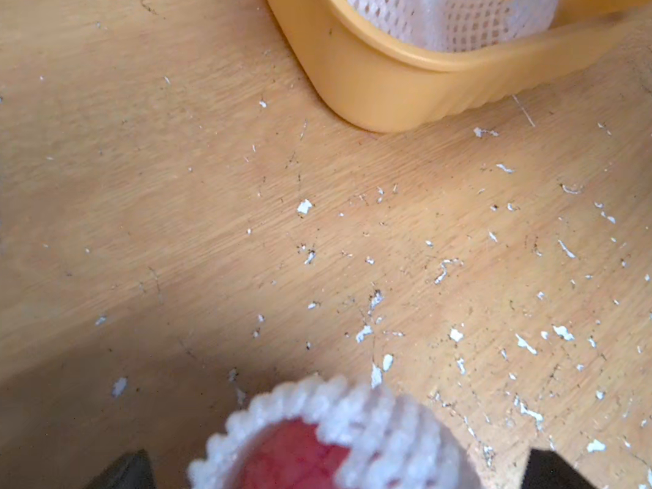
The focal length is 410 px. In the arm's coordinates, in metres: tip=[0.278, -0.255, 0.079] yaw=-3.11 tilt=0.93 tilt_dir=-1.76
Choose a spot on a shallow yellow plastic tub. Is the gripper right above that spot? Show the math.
Shallow yellow plastic tub: at (390, 84)
Where the gripper would land: (330, 473)
Error right in the picture ≈ 0.033 m
Error up in the picture ≈ 0.137 m
Picture right, in the arm's axes = (cos(yaw), sin(yaw)) = (cos(-3.11), sin(-3.11)) = (-1.000, -0.032)
Picture up, in the arm's axes = (-sin(yaw), cos(yaw)) = (0.032, -1.000)
Move = error right · picture right + error up · picture up = 0.033 · (-1.000, -0.032) + 0.137 · (0.032, -1.000) = (-0.029, -0.138) m
Target = tip + move = (0.278, -0.255) + (-0.029, -0.138) = (0.249, -0.393) m
Length of the move = √((-0.029)² + (-0.138)²) = 0.141 m
Lined up (within 0.02 m)? 0.141 ≥ 0.02, so no
